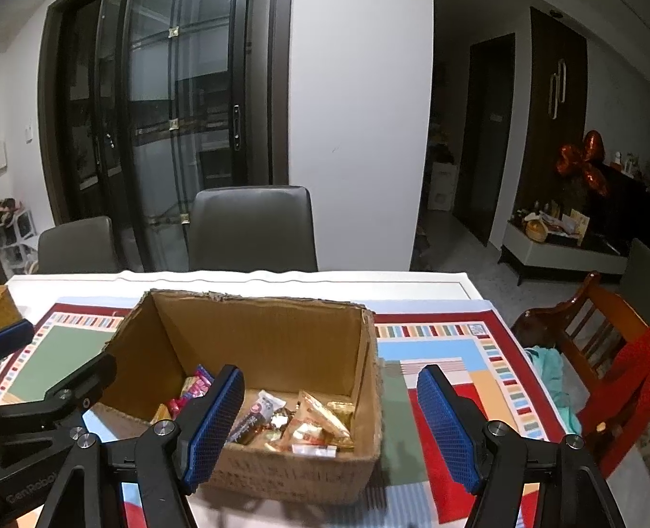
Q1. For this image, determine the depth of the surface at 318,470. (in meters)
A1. 0.147 m

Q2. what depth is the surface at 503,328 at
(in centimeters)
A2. 45.3 cm

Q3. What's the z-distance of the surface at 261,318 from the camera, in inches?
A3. 11.0 in

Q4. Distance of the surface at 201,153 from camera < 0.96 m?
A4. nope

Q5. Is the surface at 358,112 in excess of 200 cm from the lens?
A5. nope

